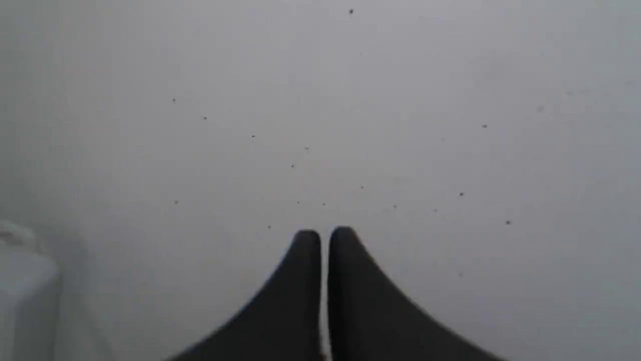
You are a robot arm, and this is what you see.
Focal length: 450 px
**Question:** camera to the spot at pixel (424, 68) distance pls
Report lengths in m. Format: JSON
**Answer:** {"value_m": 0.196}

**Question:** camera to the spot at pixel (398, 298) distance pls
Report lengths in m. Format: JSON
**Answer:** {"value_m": 0.083}

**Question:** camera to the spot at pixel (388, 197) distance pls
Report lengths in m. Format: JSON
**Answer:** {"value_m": 0.211}

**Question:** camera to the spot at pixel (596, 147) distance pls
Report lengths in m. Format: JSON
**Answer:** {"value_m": 0.191}

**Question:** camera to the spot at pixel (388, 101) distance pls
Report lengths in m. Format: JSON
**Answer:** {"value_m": 0.201}

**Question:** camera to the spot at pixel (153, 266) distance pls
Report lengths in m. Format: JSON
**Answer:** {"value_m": 0.240}

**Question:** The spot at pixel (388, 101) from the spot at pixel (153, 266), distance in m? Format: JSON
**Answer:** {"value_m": 0.150}

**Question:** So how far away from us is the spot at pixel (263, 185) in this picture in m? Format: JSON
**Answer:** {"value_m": 0.220}

